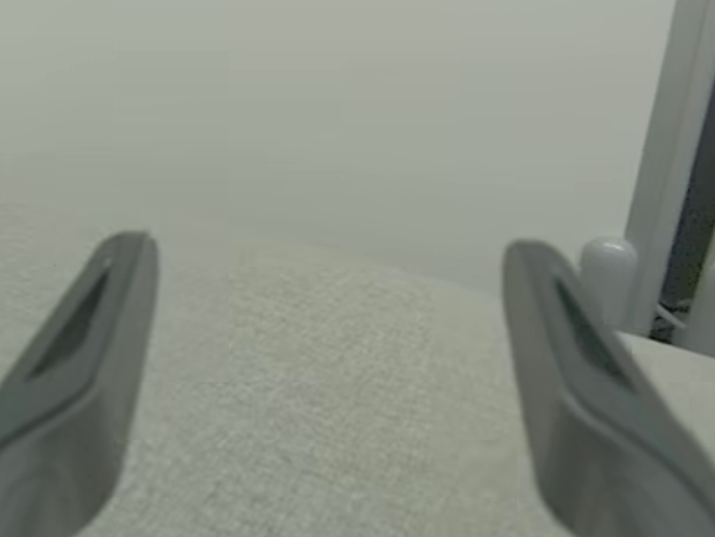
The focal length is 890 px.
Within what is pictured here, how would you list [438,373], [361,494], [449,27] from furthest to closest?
[449,27]
[438,373]
[361,494]

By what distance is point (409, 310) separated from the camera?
350 millimetres

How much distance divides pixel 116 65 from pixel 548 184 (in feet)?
1.247

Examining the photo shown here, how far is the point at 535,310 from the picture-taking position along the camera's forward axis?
0.311ft

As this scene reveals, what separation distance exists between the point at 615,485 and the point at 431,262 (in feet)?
2.086

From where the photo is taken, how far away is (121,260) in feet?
0.328

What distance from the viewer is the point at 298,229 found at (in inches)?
29.49

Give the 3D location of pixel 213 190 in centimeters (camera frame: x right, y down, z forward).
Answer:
(-12.7, -7.0, 76.7)

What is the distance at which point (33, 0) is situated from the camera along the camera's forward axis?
0.750 meters

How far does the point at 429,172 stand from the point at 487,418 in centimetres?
41.2

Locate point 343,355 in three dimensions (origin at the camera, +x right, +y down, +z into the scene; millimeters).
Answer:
(-5, 30, 309)

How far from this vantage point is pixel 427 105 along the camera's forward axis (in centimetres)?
65.1

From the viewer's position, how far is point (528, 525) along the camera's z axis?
0.242 meters

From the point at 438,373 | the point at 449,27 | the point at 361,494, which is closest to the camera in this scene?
the point at 361,494

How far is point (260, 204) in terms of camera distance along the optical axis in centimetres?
75.3

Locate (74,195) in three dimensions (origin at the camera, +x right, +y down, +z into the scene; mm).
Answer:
(-134, -35, 414)

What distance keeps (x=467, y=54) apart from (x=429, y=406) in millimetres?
391

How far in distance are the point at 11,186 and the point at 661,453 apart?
15.51 inches

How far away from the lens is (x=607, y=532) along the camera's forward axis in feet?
0.254

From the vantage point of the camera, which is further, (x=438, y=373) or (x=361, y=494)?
(x=438, y=373)

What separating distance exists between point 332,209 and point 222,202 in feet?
0.346

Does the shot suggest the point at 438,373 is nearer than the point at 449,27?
Yes
